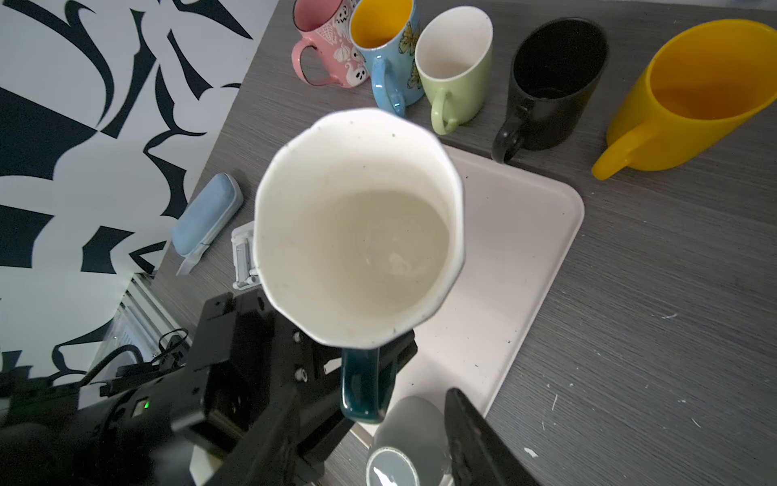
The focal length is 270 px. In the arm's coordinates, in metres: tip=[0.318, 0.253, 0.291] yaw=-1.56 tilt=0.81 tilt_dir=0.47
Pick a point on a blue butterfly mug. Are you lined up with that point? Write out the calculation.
Blue butterfly mug: pixel (384, 22)
Where the gripper would land, going straight down: (371, 398)
Offset right in the picture: about -0.054 m, ignoring height (the point only appears right of the landing spot because of the viewpoint)
Offset up in the picture: about 0.380 m
Picture right, in the arm's axes = (cos(yaw), sin(yaw)) = (cos(-1.56), sin(-1.56)) = (0.011, -1.000)
Picture up, in the arm's axes = (-sin(yaw), cos(yaw)) = (1.000, 0.011)
Move = offset right * picture right + offset up * picture up = -0.054 * (0.011, -1.000) + 0.380 * (1.000, 0.011) = (0.379, 0.058) m
New position = tip + move = (0.318, 0.253) + (0.379, 0.058) = (0.697, 0.311) m
Length of the move = sqrt(0.379^2 + 0.058^2) = 0.383 m
Lined up (within 0.02 m)? 0.383 >= 0.02, so no
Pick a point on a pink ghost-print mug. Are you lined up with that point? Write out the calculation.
Pink ghost-print mug: pixel (344, 65)
Where the gripper would land, going straight down: (371, 398)
Offset right in the picture: about -0.132 m
Offset up in the picture: about 0.374 m
Picture right, in the arm's axes = (cos(yaw), sin(yaw)) = (cos(-1.56), sin(-1.56)) = (0.011, -1.000)
Picture up, in the arm's axes = (-sin(yaw), cos(yaw)) = (1.000, 0.011)
Move = offset right * picture right + offset up * picture up = -0.132 * (0.011, -1.000) + 0.374 * (1.000, 0.011) = (0.373, 0.136) m
New position = tip + move = (0.318, 0.253) + (0.373, 0.136) = (0.691, 0.389) m
Length of the move = sqrt(0.373^2 + 0.136^2) = 0.397 m
Lined up (within 0.02 m)? 0.397 >= 0.02, so no
